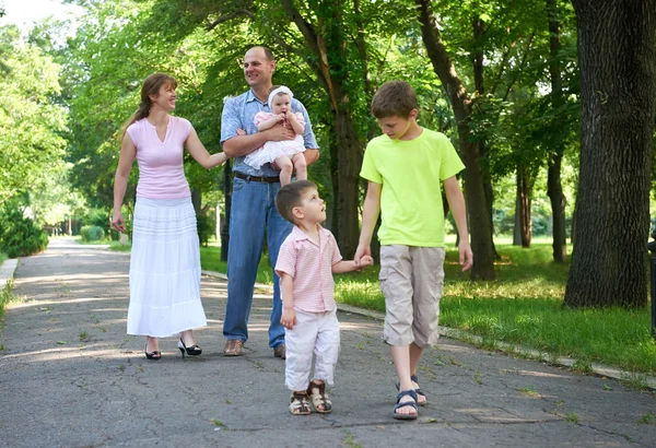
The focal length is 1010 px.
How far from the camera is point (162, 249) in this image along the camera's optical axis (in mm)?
7762

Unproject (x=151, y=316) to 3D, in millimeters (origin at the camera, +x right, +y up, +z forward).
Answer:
(-1331, -696, 7629)

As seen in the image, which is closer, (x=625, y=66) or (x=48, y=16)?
(x=625, y=66)

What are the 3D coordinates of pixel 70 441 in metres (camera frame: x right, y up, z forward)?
(-1.26, -1.07, 4.97)

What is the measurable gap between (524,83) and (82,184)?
118ft

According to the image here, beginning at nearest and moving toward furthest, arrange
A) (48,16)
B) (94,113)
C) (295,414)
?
1. (295,414)
2. (94,113)
3. (48,16)

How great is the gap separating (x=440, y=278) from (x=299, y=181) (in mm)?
970

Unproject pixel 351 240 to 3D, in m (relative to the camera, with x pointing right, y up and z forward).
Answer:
(0.56, -0.40, 23.95)

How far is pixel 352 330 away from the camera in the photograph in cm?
1013

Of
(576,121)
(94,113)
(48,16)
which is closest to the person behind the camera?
(576,121)

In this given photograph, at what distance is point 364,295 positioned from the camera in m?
14.2

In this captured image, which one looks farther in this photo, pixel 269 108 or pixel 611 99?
pixel 611 99

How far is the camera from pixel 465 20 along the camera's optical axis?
24969 millimetres

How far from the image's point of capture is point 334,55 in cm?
2173

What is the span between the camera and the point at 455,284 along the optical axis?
19453 mm

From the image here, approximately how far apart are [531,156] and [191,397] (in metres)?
17.4

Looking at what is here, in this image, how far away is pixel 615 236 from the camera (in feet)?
39.2

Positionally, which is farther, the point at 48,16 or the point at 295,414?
the point at 48,16

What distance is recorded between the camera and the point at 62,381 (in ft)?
22.4

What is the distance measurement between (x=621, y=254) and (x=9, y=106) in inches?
1401

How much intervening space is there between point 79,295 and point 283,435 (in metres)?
11.2

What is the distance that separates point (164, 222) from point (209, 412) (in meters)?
2.51

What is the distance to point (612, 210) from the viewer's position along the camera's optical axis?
11.9 meters
